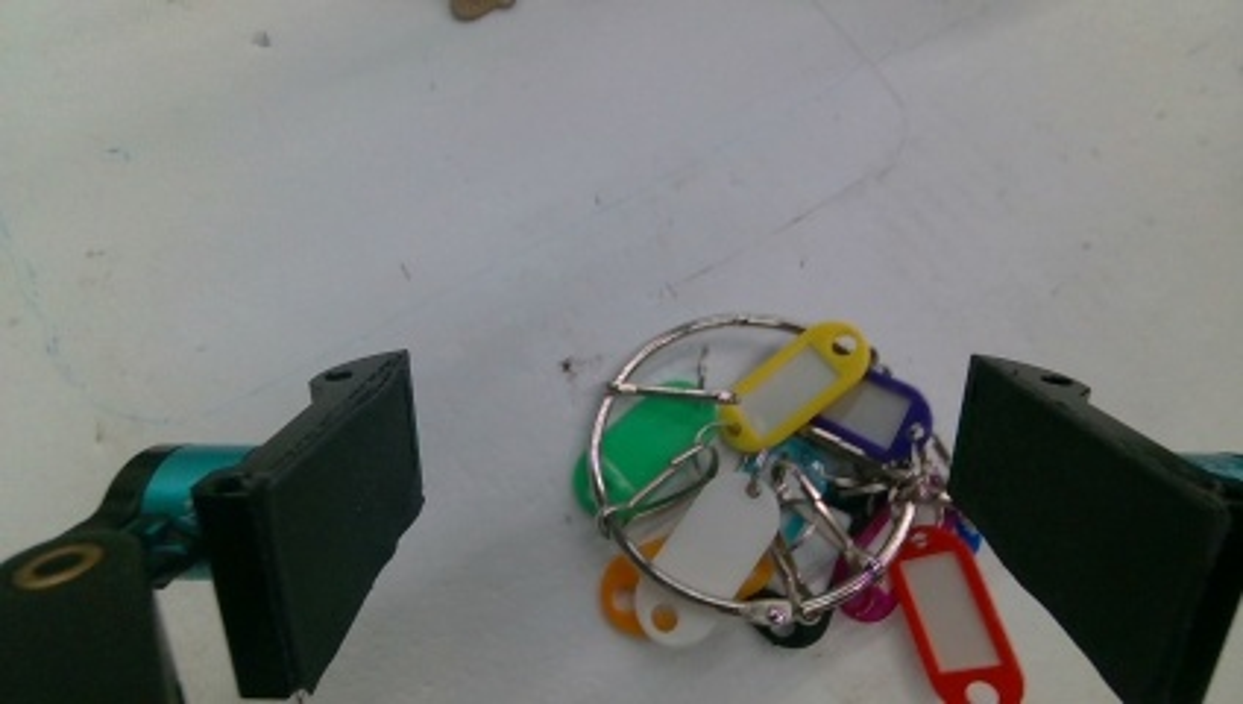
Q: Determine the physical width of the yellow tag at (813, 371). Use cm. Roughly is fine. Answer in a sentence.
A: The width across the yellow tag at (813, 371) works out to 2 cm.
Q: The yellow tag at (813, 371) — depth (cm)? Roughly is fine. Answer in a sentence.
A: Looking through the camera, the yellow tag at (813, 371) is about 18 cm away.
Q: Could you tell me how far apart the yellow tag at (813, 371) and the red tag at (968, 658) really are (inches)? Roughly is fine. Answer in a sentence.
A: The distance of the yellow tag at (813, 371) from the red tag at (968, 658) is about 3 in.
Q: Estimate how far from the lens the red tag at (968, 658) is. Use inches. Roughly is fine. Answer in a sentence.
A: In camera coordinates, the red tag at (968, 658) has a depth of 6 in.
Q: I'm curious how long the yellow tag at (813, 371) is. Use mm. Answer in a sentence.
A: Taking its longest dimension, the yellow tag at (813, 371) measures about 48 mm.
